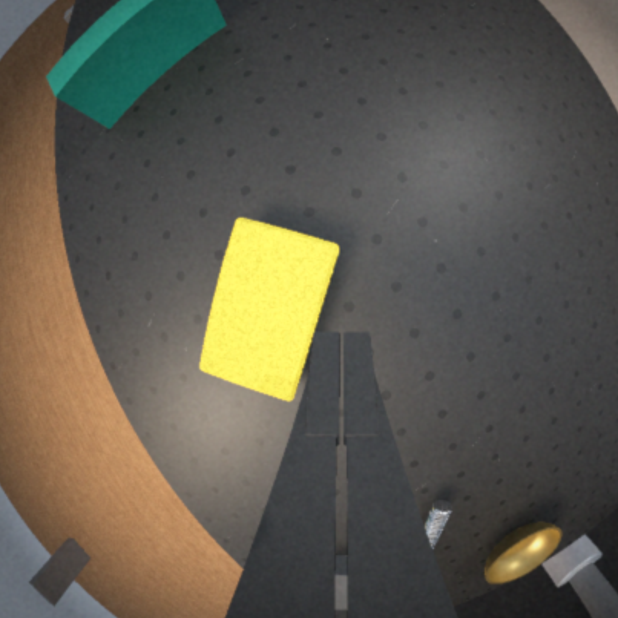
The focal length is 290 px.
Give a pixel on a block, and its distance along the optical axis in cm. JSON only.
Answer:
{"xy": [151, 59], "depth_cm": 14.1}

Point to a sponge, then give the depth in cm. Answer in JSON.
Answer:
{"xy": [267, 307], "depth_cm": 14.6}

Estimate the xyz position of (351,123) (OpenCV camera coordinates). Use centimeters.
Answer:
(2.4, -11.6, 15.6)

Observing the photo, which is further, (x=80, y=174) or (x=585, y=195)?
(x=80, y=174)

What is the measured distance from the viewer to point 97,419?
4.010 ft

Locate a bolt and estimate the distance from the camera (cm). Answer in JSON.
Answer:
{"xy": [437, 520], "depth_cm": 15.9}

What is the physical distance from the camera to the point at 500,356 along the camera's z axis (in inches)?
6.35

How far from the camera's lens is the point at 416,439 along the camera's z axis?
0.17 metres

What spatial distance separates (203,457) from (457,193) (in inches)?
9.91

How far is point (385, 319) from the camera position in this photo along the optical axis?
16.7cm

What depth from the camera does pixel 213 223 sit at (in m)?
0.17

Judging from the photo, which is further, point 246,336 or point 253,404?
point 253,404

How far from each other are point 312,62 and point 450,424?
268 mm

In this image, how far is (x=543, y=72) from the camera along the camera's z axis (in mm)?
131

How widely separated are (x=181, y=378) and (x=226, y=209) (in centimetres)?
11.4

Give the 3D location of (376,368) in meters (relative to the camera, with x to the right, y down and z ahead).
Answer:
(0.040, 0.036, 0.170)

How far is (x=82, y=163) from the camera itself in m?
0.18

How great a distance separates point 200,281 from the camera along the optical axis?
0.17 m

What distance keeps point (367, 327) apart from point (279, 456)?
0.349 feet

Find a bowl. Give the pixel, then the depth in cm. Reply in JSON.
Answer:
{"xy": [522, 552], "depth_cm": 16.9}
